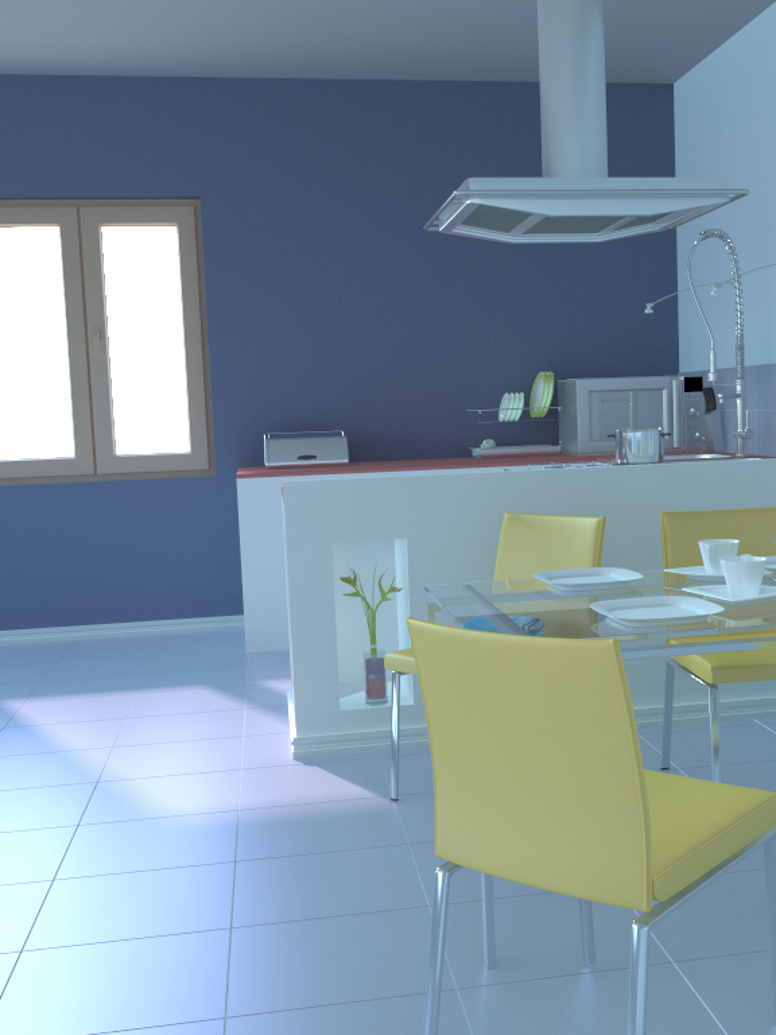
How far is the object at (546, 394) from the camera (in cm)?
561.4
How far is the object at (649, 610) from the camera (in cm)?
222.4
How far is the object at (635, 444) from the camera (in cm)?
380.0
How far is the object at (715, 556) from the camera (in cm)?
267.1
